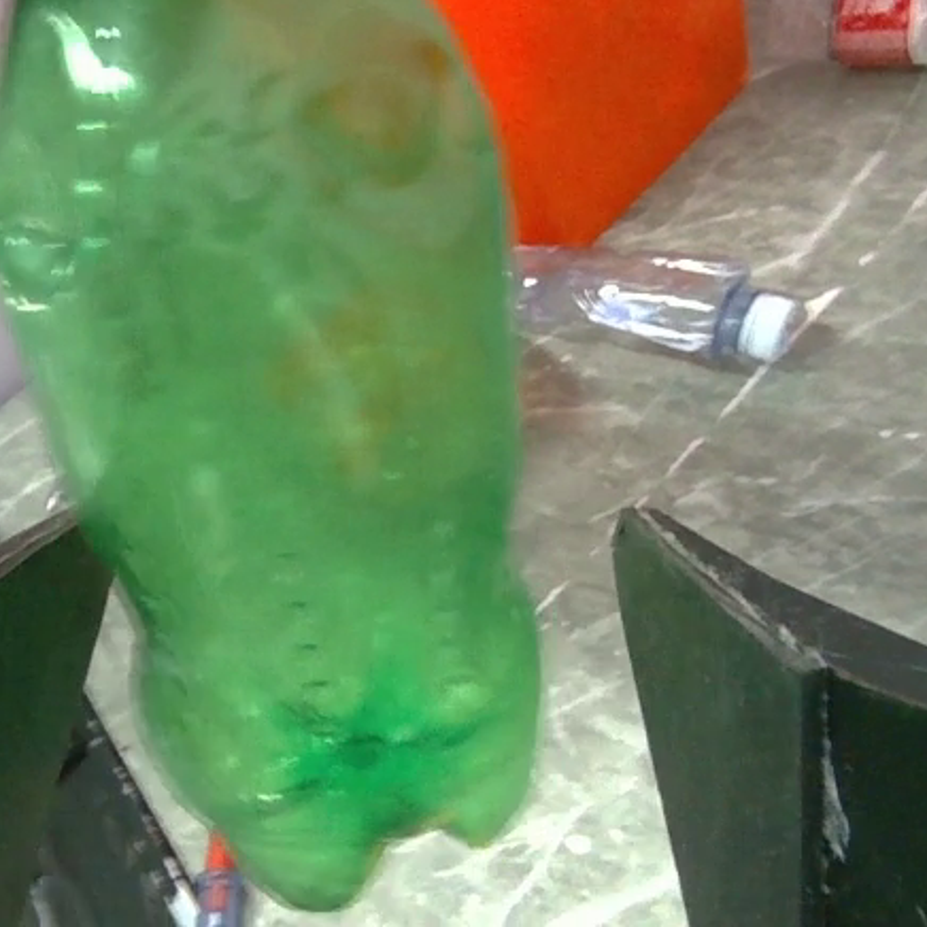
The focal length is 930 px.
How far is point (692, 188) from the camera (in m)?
0.578
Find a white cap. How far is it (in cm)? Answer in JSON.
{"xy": [774, 315], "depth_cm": 44.2}
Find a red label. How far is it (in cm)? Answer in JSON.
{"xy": [874, 7], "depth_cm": 54.5}
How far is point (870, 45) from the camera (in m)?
0.553
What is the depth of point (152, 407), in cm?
10.2
